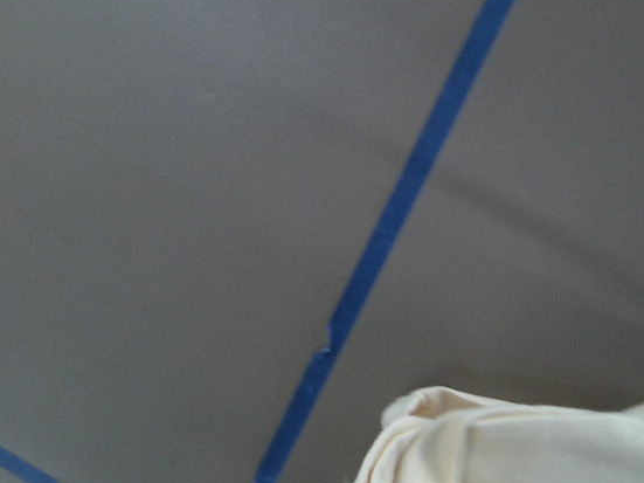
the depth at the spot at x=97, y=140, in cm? approx. 23.7 centimetres
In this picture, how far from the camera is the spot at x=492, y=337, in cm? approx. 21.4 centimetres
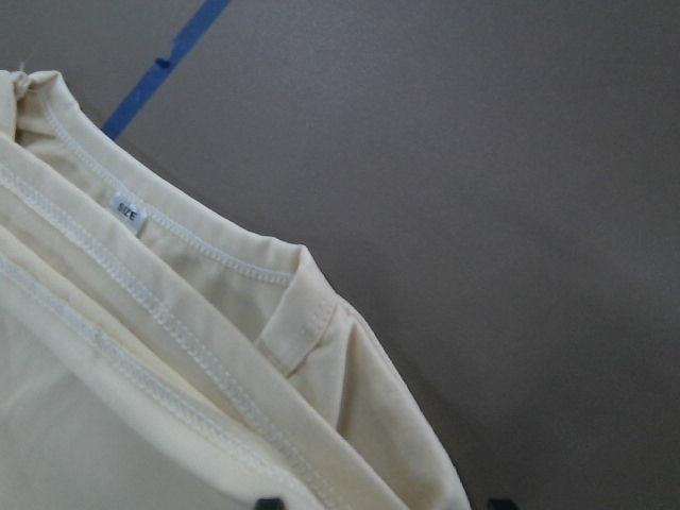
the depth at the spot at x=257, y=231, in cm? approx. 18.8 centimetres
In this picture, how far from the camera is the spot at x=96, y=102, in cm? approx. 21.8 centimetres
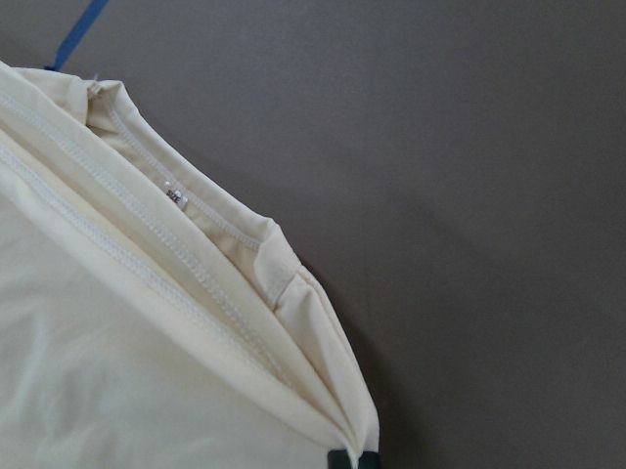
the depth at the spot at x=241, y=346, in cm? approx. 18.8 centimetres
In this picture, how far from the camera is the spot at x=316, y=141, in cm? approx. 23.2 centimetres
